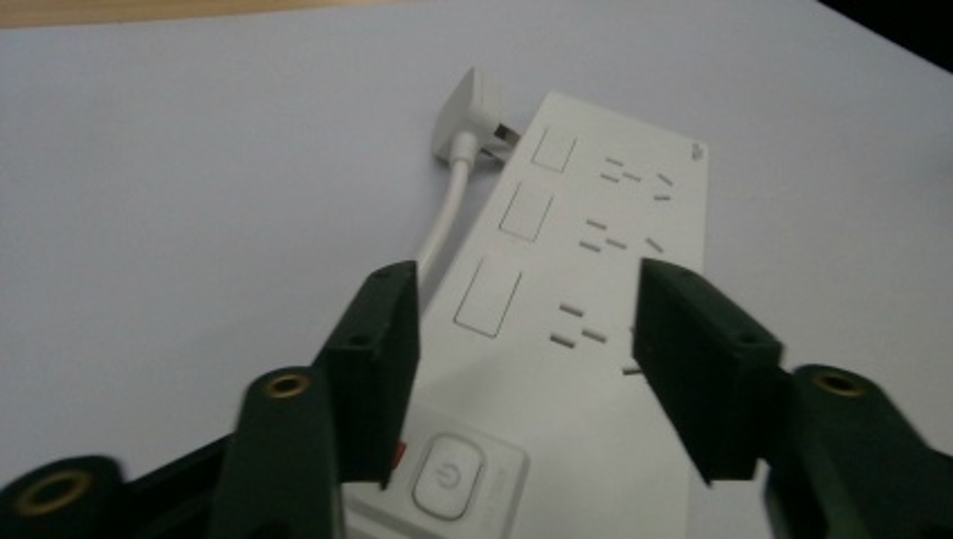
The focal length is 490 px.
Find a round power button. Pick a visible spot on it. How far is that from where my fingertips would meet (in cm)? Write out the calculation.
Where the fingertips would meet: at (518, 302), depth ≈ 11.4 cm
Round power button: at (446, 486), depth ≈ 11.6 cm
Ahead = object depth - fingertip depth = 11.6 - 11.4 = 0.2 cm
Right of the fingertips ≈ -1.7 cm
Down from the fingertips ≈ 4.4 cm
Distance = √(ahead² + right² + down²) = √(0.2² + (-1.7)² + 4.4²) = 4.7 cm
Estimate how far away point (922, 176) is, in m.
0.300
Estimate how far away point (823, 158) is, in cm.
29.4
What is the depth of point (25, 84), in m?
0.225
